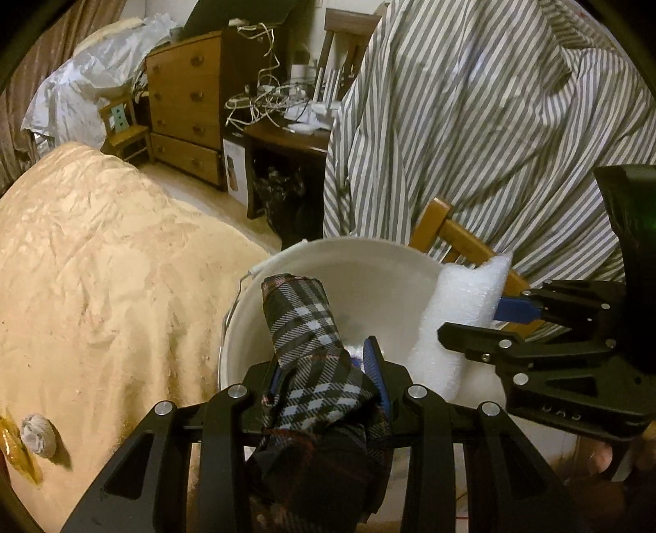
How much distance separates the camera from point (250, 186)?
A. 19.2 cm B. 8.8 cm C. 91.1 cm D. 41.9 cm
C

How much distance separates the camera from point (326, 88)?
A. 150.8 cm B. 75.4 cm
B

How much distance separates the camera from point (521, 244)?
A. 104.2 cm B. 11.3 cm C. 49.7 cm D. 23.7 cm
C

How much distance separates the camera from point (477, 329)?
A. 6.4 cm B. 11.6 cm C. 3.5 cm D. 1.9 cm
B

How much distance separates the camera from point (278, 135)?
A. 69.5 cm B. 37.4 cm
A

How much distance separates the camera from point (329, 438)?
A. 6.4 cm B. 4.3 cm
A

